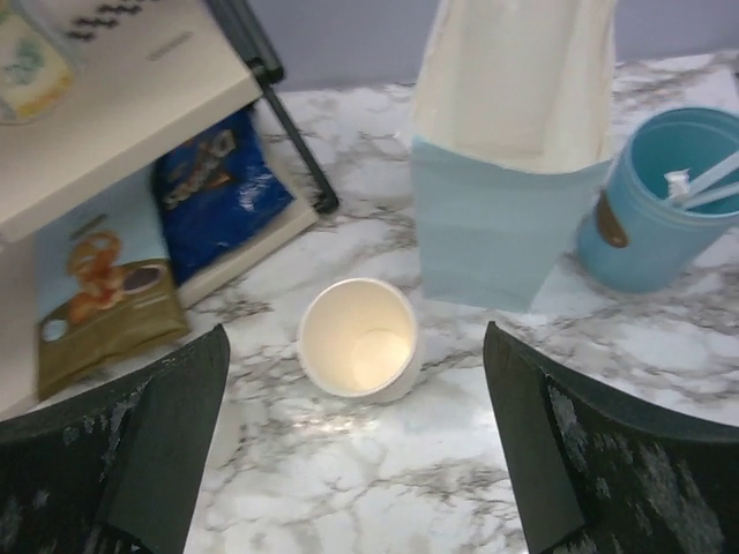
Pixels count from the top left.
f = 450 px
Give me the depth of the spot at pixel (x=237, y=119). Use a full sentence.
The distance from the camera to the spot at pixel (x=237, y=119) comes out to 50.6 centimetres.
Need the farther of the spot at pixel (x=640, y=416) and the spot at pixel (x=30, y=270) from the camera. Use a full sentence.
Out of the spot at pixel (x=640, y=416) and the spot at pixel (x=30, y=270), the one further from the camera is the spot at pixel (x=30, y=270).
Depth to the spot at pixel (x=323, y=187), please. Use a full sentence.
From where the picture was taken, the spot at pixel (x=323, y=187) is about 53.7 centimetres away.
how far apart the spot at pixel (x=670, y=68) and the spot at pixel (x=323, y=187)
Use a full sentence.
The spot at pixel (x=670, y=68) and the spot at pixel (x=323, y=187) are 46.3 centimetres apart.
